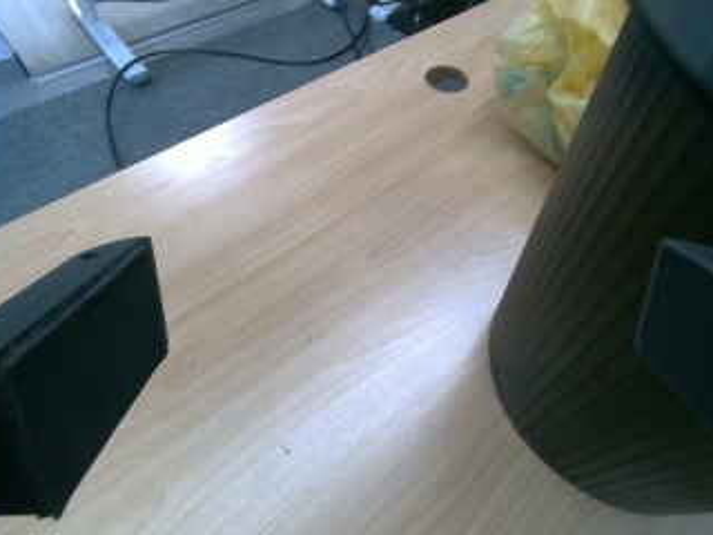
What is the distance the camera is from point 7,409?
5.9 centimetres

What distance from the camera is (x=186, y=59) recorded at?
154.7 cm

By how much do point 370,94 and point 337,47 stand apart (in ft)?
4.073

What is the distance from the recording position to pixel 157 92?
4.768 ft

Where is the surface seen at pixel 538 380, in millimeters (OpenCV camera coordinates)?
(104, 64, 273)

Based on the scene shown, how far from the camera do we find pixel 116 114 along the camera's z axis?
1.394m

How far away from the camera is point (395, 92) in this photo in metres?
0.518

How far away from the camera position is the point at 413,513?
0.968 feet

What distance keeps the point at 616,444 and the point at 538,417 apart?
56 mm

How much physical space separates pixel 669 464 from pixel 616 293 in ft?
0.313

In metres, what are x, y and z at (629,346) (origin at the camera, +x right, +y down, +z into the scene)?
(0.109, 0.032, 0.189)

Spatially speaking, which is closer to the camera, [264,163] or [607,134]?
[607,134]

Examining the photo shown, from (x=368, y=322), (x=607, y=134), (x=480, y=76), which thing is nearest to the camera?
(x=607, y=134)

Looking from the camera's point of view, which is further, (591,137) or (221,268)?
(221,268)

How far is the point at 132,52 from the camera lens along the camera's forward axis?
155.0 centimetres

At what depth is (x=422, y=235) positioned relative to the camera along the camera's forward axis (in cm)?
41.4

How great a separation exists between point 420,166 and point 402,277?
5.00 inches

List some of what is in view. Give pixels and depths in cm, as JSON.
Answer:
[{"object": "bag", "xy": [553, 67], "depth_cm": 41.5}, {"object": "bin wall", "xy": [618, 293], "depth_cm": 18.5}]
